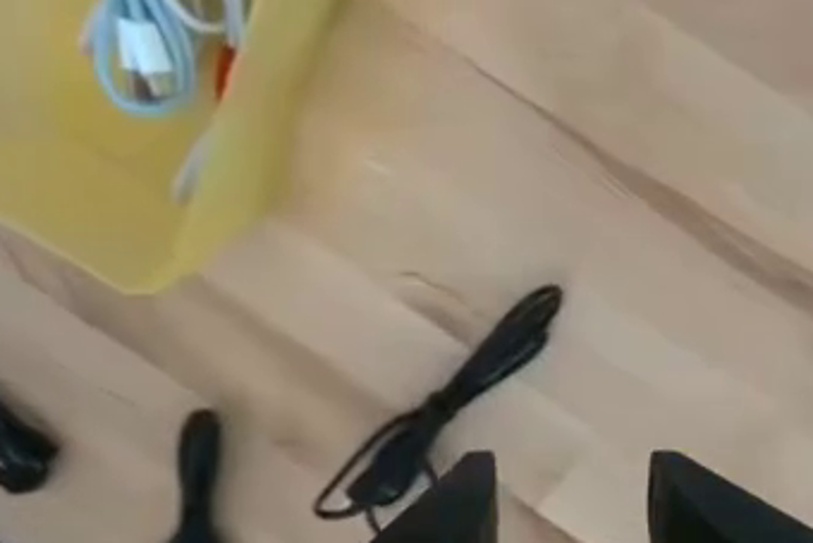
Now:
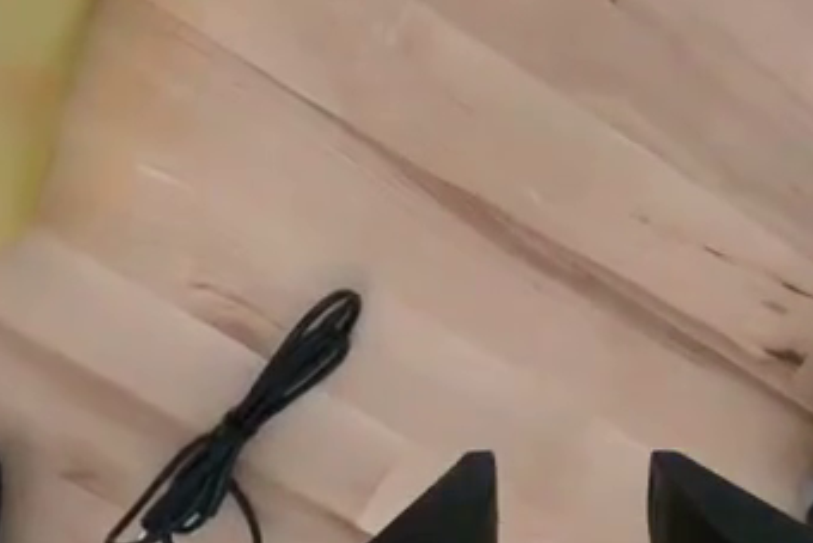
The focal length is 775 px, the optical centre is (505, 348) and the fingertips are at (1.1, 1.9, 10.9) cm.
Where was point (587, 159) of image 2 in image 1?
[803, 162]
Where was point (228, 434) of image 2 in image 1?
[432, 416]
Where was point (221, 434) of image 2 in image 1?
[424, 415]
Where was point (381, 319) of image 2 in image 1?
[582, 315]
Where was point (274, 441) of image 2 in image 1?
[468, 425]
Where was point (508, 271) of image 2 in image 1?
[711, 272]
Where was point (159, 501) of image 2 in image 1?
[362, 473]
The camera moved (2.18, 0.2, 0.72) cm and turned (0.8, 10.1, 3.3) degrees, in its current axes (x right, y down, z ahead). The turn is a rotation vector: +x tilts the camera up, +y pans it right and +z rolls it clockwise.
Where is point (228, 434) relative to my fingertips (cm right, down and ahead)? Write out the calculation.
Same point in image 1: (432, 416)
Lens distortion: small
Without the rotation = (432, 416) rotated by (-0.8, -10.1, -3.3) degrees = (295, 438)
Parallax in x = 295 - 228 = 67 px
Pixels from centre = 295 - 505 = -210 px
Depth = (focal length * move right - pixels from centre * move ahead) / parallax = (775 * 2.18 - (-210) * 0.72) / 67 = (1689.5 - (-151.2)) / 67 = 1840.7 / 67 = 27.5 cm
Right of the camera = (x - centre x) * depth / focal length = (228 - 505) * 27.5 / 775 = -9.8 cm
Down from the camera = (y - centre y) * depth / focal length = (434 - 348) * 27.5 / 775 = 3.1 cm
From the fingertips = (right, down, depth) - fingertips = (-9.8, 3.1, 27.5) - (1.1, 1.9, 10.9) = (-10.9, 1.2, 16.6) cm
Between the fingers? no
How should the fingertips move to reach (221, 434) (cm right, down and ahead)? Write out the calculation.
Same point in image 1: (424, 415)
Lens distortion: small
Without the rotation = (424, 415) rotated by (-0.8, -10.1, -3.3) degrees = (286, 437)
Parallax in x = 286 - 221 = 65 px
Pixels from centre = 286 - 505 = -219 px
Depth = (focal length * move right - pixels from centre * move ahead) / parallax = (775 * 2.18 - (-219) * 0.72) / 65 = (1689.5 - (-157.68)) / 65 = 1847.18 / 65 = 28.4 cm
Right of the camera = (x - centre x) * depth / focal length = (221 - 505) * 28.4 / 775 = -10.4 cm
Down from the camera = (y - centre y) * depth / focal length = (434 - 348) * 28.4 / 775 = 3.2 cm
From the fingertips = (right, down, depth) - fingertips = (-10.4, 3.2, 28.4) - (1.1, 1.9, 10.9) = (-11.5, 1.3, 17.5) cm
Between the fingers? no
